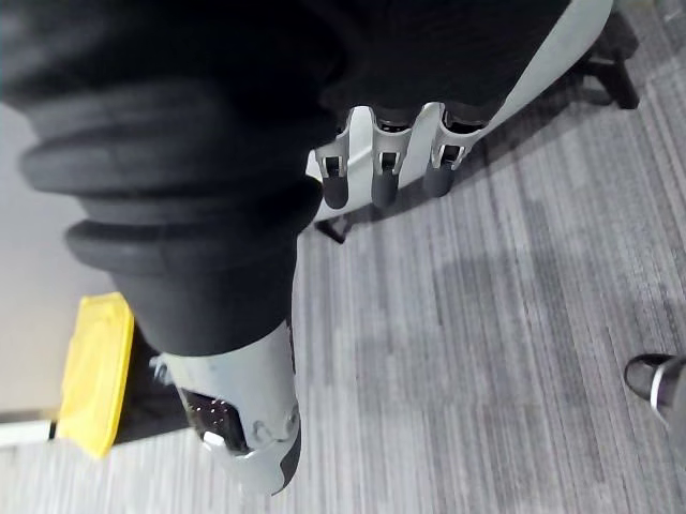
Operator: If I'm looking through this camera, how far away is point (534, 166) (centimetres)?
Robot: 60 centimetres.
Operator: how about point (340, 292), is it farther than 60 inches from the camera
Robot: Nope.
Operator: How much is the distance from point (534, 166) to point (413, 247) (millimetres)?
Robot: 275 millimetres.
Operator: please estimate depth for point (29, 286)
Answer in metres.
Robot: 0.89 metres.
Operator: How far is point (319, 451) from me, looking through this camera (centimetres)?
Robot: 80 centimetres.
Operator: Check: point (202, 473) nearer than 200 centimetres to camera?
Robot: Yep.
